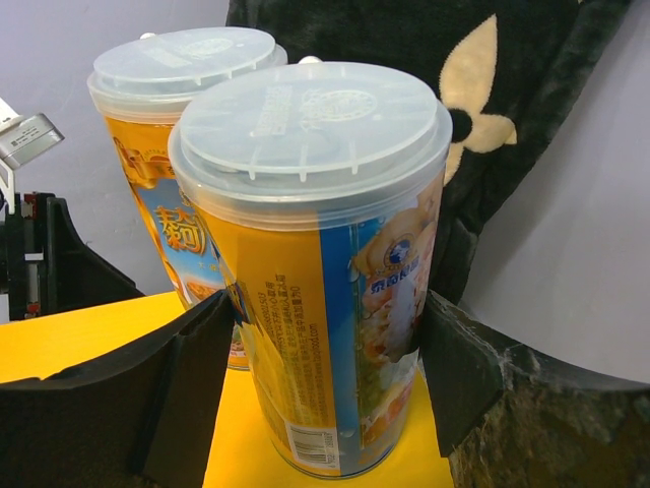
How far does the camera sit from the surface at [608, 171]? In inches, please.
Its depth is about 15.1 inches.
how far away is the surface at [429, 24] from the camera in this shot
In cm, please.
It's about 29.6 centimeters away.
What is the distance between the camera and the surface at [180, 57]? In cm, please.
12.9 centimeters.
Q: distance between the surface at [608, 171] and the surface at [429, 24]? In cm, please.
Best guess: 23.5 centimeters.
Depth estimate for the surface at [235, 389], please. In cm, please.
It's roughly 19.5 centimeters from the lens.
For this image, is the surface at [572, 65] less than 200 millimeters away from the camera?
no
